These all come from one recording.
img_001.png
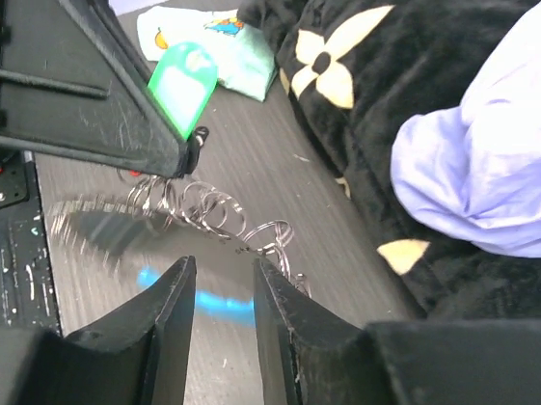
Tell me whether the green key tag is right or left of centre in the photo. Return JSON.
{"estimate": "left"}
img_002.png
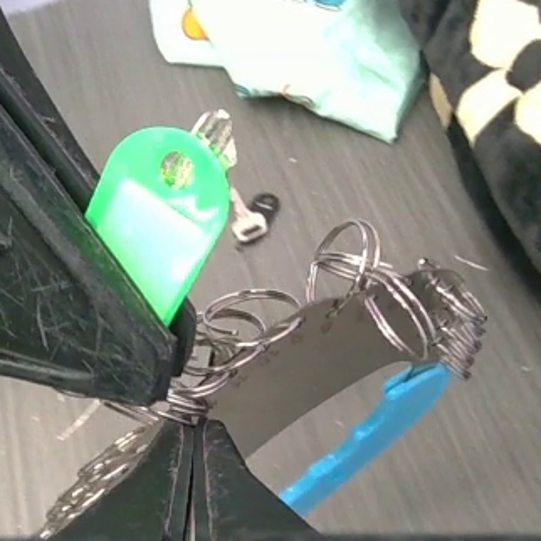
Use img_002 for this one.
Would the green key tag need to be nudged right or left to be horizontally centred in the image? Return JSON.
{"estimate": "right"}
